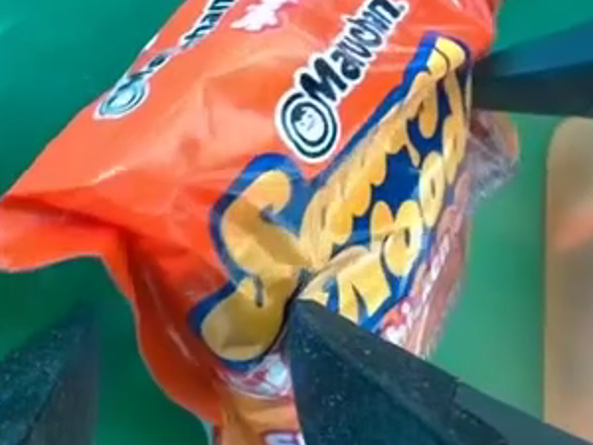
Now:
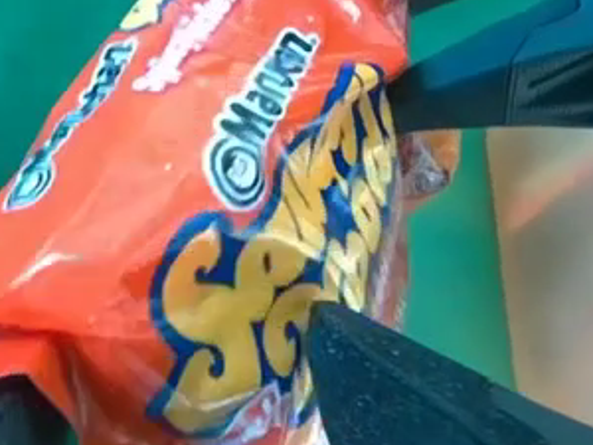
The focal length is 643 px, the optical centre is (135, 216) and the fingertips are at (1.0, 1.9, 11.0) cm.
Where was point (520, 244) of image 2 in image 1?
[567, 264]
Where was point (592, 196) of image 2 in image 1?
out of view
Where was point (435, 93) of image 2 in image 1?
[525, 77]
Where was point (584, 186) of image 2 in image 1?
out of view
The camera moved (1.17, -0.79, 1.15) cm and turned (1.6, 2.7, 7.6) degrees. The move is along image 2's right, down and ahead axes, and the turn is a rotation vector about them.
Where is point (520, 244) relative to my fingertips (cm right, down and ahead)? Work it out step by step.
Match in image 1: (567, 264)
Lens distortion: small
Without the rotation = (567, 264) rotated by (-1.6, -2.7, -7.6) degrees = (529, 226)
Parallax in y = 226 − 244 = -18 px
Pixels from centre = 226 − 216 = 10 px
Depth = (focal length × move down − pixels from centre × move ahead) ÷ parallax = (643 × (-0.79) − 10 × 1.15) ÷ (-18) = (-507.97 − 11.5) ÷ (-18) = -519.47 ÷ (-18) = 28.9 cm
Right of the camera ≈ 17.5 cm
Down from the camera ≈ 1.3 cm
Offset = (right, down, depth) − fingertips = (17.5, 1.3, 28.9) − (1.0, 1.9, 11.0) = (16.5, -0.6, 17.9) cm
Would closing now pinch that exact spot? no
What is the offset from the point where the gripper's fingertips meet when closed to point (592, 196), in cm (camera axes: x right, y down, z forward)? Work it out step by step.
Match in image 1: out of view, so can't triangulate
Estimated depth ≈ 26.1 cm
Right of the camera ≈ 18.8 cm
Down from the camera ≈ -0.8 cm
Offset = (right, down, depth) − fingertips = (18.8, -0.8, 26.1) − (1.0, 1.9, 11.0) = (17.8, -2.7, 15.1) cm
Would closing now pinch that exact spot? no
